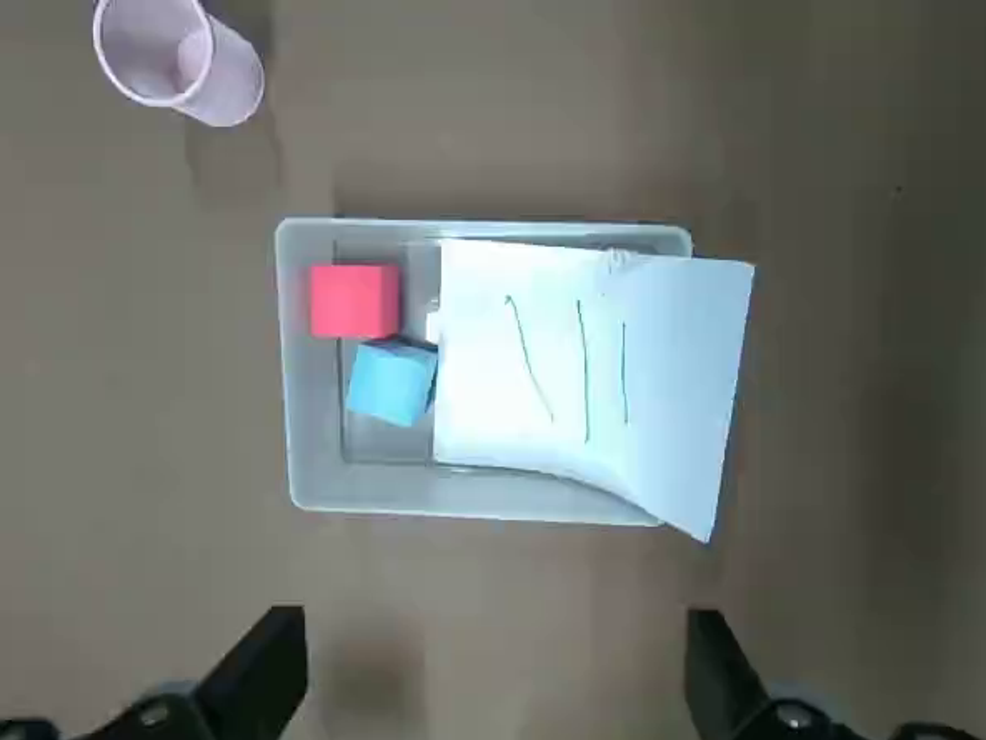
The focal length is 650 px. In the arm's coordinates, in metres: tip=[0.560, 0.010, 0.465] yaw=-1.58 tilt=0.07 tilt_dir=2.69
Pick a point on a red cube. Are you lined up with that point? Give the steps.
Red cube: pixel (355, 300)
Spot straight below the gripper: (549, 368)
Gap right in the picture ≈ -0.162 m
Gap up in the picture ≈ 0.067 m
Picture right, in the arm's axes = (cos(yaw), sin(yaw)) = (cos(-1.58), sin(-1.58)) = (-0.009, -1.000)
Picture up, in the arm's axes = (-sin(yaw), cos(yaw)) = (1.000, -0.009)
Move = gap right * picture right + gap up * picture up = -0.162 * (-0.009, -1.000) + 0.067 * (1.000, -0.009) = (0.068, 0.161) m
Goal = tip + move = (0.560, 0.010) + (0.068, 0.161) = (0.628, 0.171) m
Length of the move = sqrt(0.068^2 + 0.161^2) = 0.175 m
Lined up (within 0.02 m)? 0.175 >= 0.02, so no
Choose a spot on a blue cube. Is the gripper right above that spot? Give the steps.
Blue cube: pixel (390, 382)
Spot straight below the gripper: (549, 368)
Gap right in the picture ≈ -0.136 m
Gap up in the picture ≈ -0.004 m
Picture right, in the arm's axes = (cos(yaw), sin(yaw)) = (cos(-1.58), sin(-1.58)) = (-0.009, -1.000)
Picture up, in the arm's axes = (-sin(yaw), cos(yaw)) = (1.000, -0.009)
Move = gap right * picture right + gap up * picture up = -0.136 * (-0.009, -1.000) + (-0.004) * (1.000, -0.009) = (-0.003, 0.136) m
Goal = tip + move = (0.560, 0.010) + (-0.003, 0.136) = (0.557, 0.146) m
Length of the move = sqrt((-0.003)^2 + 0.136^2) = 0.136 m
Lined up (within 0.02 m)? 0.136 >= 0.02, so no
